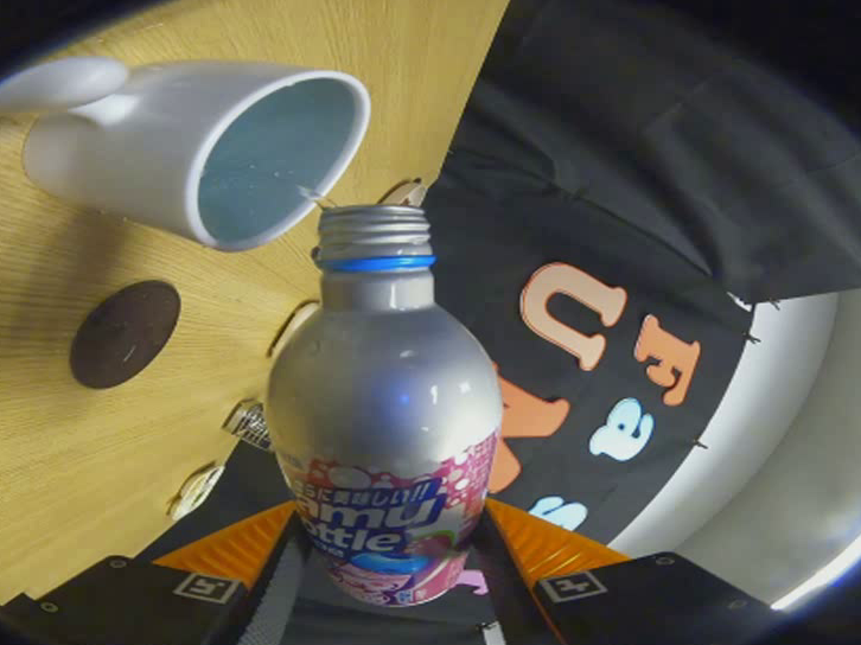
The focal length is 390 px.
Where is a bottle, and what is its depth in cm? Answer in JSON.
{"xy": [384, 398], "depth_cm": 8.7}
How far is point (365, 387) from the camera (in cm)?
8.7
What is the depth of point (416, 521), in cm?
10.1
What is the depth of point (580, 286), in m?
0.775
